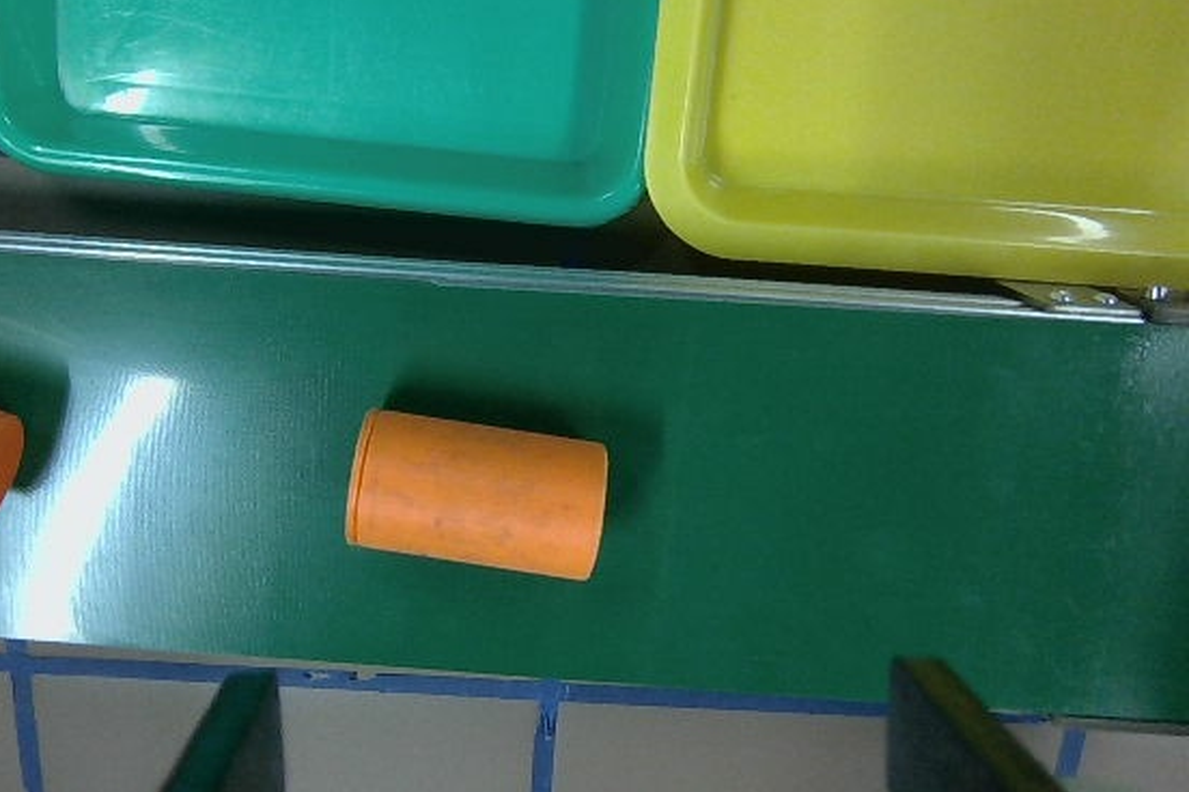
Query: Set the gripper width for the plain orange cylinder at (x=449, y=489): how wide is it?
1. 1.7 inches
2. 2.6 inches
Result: 1. 1.7 inches
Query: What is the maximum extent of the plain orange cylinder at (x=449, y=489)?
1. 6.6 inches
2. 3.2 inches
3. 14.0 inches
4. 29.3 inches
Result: 2. 3.2 inches
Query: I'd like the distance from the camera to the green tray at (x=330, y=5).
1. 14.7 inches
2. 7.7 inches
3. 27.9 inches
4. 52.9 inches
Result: 1. 14.7 inches
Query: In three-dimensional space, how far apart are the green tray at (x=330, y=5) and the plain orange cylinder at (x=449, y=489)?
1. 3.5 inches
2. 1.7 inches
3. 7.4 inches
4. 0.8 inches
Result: 3. 7.4 inches
